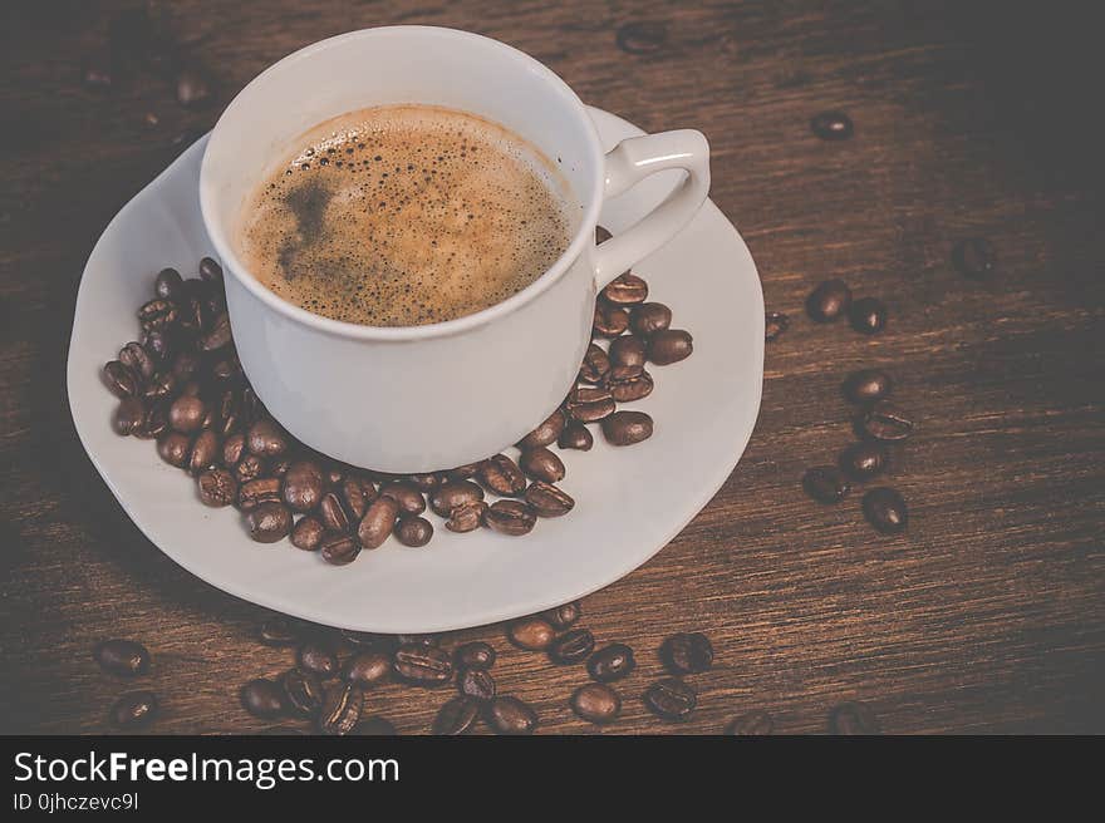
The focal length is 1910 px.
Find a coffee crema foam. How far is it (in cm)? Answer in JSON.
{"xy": [406, 216], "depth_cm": 38.8}
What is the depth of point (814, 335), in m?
0.451
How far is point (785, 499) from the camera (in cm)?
42.9
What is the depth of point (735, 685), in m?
0.408
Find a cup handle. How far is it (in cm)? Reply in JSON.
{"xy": [664, 213], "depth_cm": 37.8}
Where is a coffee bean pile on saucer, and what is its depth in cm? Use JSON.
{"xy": [339, 496], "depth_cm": 38.8}
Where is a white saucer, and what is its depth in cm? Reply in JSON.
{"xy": [450, 561], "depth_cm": 37.6}
